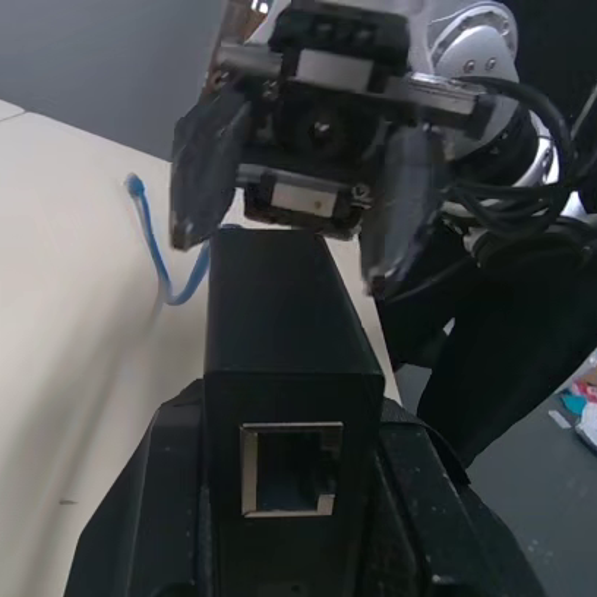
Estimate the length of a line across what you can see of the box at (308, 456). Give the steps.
Real span: about 2.0 cm
Opposite edges: (207, 456), (372, 456)
Apparent span = 372 - 207 = 165 px
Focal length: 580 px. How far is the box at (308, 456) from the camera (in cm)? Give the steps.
Distance from the camera = focal length * real span / apparent span = 580 * 2.0 / 165 = 7.0 cm
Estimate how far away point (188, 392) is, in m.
0.096
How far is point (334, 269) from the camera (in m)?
0.097
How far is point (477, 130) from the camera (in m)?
0.157
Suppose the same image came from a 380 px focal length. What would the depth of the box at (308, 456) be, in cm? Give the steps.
Distance from the camera = focal length * real span / apparent span = 380 * 2.0 / 165 = 4.6 cm
